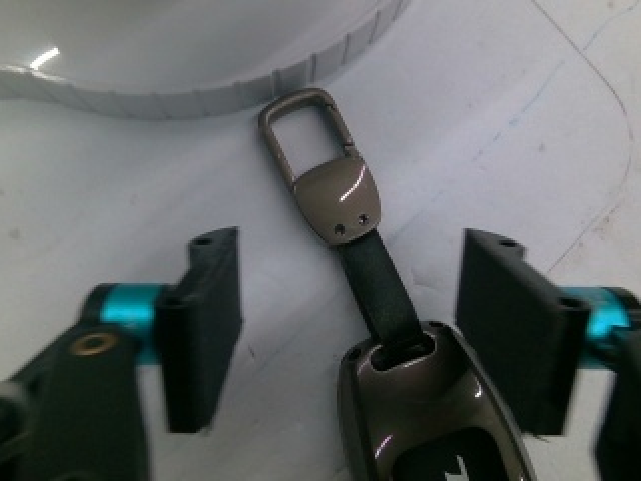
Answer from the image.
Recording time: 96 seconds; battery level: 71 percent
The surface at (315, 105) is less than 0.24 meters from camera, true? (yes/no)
yes
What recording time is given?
96 seconds
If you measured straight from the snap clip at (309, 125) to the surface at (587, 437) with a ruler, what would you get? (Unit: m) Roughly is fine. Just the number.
0.11
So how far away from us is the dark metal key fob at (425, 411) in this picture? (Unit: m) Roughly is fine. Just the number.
0.10
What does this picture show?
It shows a dark key fob with a metal clip on a white surface, between two black gripper jaws.
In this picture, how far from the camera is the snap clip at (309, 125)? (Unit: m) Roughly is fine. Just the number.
0.12
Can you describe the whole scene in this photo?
A shiny dark key fob with a strap and a metal clip lies on a scuffed white surface. Black gripper jaws with teal parts reach in from the left and right. Part of a glossy white object with a ribbed edge is visible at the top.
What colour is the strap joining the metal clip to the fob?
The strap is black.
